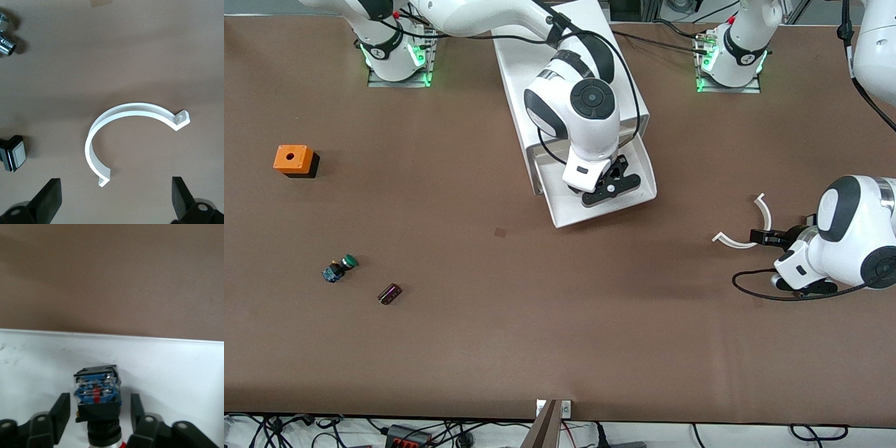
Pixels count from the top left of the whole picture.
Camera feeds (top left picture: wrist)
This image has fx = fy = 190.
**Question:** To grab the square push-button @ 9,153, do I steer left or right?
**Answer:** My answer: left.

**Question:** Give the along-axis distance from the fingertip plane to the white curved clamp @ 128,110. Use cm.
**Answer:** 9.7 cm more.

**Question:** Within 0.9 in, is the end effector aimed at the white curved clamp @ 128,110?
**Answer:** no

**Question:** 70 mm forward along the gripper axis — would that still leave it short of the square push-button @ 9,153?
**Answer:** yes

